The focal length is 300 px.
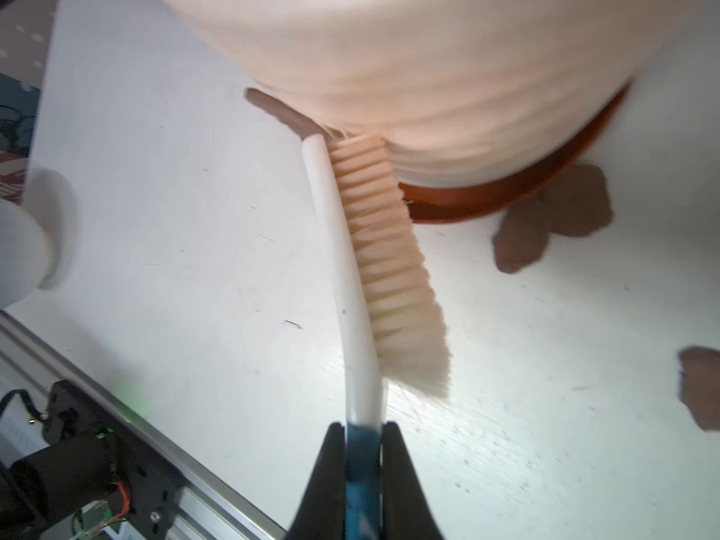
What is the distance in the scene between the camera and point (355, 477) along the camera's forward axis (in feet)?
0.242

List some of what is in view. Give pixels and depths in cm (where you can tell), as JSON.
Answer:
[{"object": "brown dried mud", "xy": [282, 113]}, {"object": "ribbed cream ceramic pot", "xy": [442, 69]}, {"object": "white table", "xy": [162, 186], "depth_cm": 30.0}, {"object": "white-and-blue plastic brush", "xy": [353, 281], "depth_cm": 8.4}]

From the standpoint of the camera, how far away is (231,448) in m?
0.279

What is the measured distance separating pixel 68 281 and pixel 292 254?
0.297 m

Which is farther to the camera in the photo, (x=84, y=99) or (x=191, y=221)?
(x=84, y=99)

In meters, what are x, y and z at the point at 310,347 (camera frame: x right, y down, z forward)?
(-0.040, 0.059, 0.249)

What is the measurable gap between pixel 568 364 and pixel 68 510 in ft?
1.396

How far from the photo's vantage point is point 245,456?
0.274 meters

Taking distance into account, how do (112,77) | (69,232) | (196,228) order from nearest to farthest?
(196,228)
(112,77)
(69,232)

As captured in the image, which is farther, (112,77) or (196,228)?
(112,77)

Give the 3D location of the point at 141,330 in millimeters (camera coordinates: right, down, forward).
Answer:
(-225, 58, 313)

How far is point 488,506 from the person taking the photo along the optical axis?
0.208 meters

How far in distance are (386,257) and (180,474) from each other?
1.101ft

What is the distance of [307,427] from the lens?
0.828 feet

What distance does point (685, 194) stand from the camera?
16.9 centimetres

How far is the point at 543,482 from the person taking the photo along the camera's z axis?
0.644 feet

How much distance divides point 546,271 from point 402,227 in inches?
5.79

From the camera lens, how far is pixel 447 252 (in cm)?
21.2
